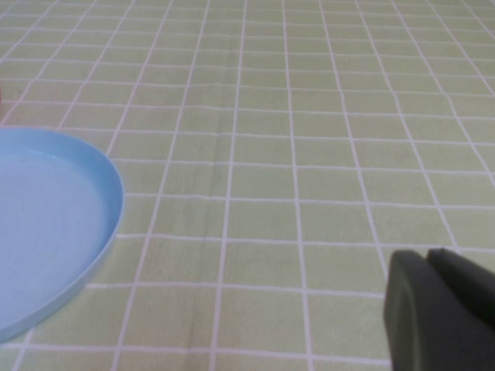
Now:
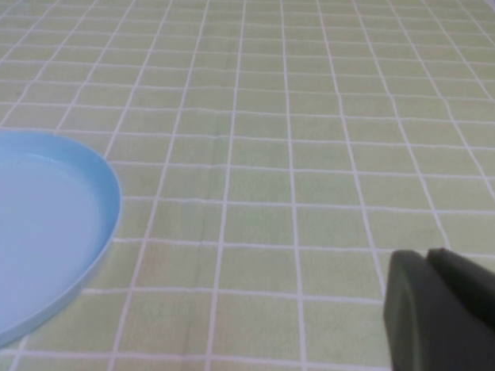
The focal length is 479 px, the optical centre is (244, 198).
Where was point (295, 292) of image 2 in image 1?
[299, 286]
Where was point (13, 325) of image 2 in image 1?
[16, 320]
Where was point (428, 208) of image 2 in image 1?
[432, 202]
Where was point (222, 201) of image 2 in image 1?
[225, 198]
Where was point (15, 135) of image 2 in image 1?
[18, 133]
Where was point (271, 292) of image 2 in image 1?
[275, 286]
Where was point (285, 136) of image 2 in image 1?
[287, 133]
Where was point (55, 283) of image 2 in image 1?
[58, 278]
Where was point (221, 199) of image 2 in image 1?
[224, 195]
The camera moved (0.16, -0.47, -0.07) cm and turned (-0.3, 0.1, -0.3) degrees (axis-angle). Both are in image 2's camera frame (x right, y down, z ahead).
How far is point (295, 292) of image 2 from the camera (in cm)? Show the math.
Same point in image 1: (299, 286)
Lens distortion: small
With the camera's turn undone = (299, 286) rotated by (0.3, -0.1, 0.3) degrees = (298, 284)
Parallax in y = 284 - 292 = -8 px, too small to triangulate
Depth by eye ~ 29.0 cm
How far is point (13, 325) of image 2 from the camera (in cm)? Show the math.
Same point in image 1: (16, 320)
Lens distortion: small
With the camera's turn undone = (16, 320) rotated by (0.3, -0.1, 0.3) degrees = (15, 316)
Parallax in y = 316 - 325 = -9 px, too small to triangulate
Depth by eye ~ 25.7 cm
